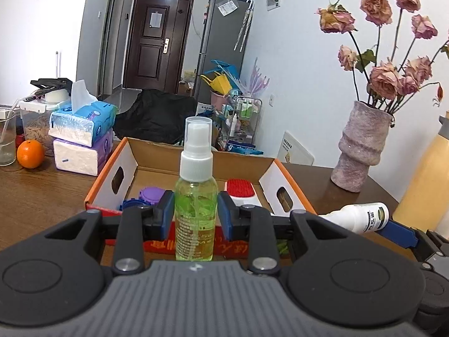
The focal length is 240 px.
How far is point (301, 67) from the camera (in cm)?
140.7
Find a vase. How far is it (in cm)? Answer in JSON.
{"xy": [362, 140], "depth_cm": 48.6}
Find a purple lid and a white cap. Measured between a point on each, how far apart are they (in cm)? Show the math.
Purple lid: pixel (151, 194), depth ≈ 38.7 cm
White cap: pixel (197, 153), depth ≈ 14.4 cm
Difference across the image ≈ 11.6 cm
Depth difference = 38.7 − 14.4 = 24.3 cm
Distance = √(difference across the image² + depth difference²) = √(11.6² + 24.3²) = 26.9 cm
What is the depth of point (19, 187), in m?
0.334
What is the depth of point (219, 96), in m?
2.600
